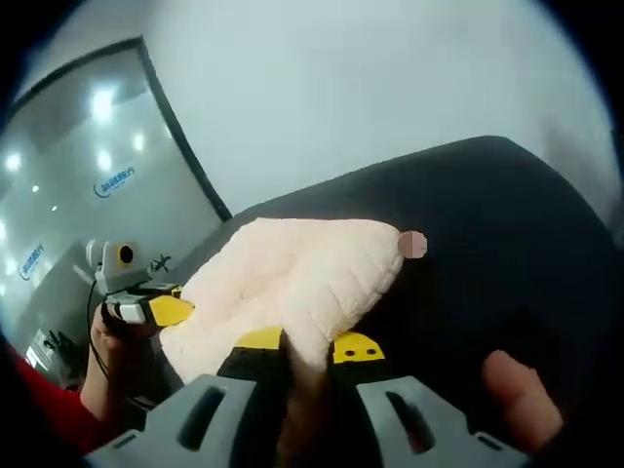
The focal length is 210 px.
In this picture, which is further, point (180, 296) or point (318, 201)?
point (318, 201)

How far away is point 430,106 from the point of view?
39.5cm

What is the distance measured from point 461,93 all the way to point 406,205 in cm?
40.0

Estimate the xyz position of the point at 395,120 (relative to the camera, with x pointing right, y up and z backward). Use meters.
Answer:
(0.228, 0.309, -0.468)

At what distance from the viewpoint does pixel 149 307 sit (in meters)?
0.149

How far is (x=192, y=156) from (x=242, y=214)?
466mm

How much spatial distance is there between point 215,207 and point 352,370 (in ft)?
3.837

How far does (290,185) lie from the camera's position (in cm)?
79.3

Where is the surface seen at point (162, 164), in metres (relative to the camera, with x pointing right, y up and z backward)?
(-0.790, 0.367, -0.835)

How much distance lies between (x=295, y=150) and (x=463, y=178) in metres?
0.560

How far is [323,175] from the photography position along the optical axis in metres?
0.695

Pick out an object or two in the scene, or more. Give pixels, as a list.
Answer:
- glass wall [93, 166]

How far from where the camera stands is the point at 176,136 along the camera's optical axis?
0.876 metres

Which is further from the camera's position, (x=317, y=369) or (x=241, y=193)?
(x=241, y=193)

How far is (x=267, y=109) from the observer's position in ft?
2.017

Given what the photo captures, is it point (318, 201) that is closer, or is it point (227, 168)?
point (318, 201)

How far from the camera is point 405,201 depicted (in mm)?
284

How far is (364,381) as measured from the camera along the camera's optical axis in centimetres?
6.1
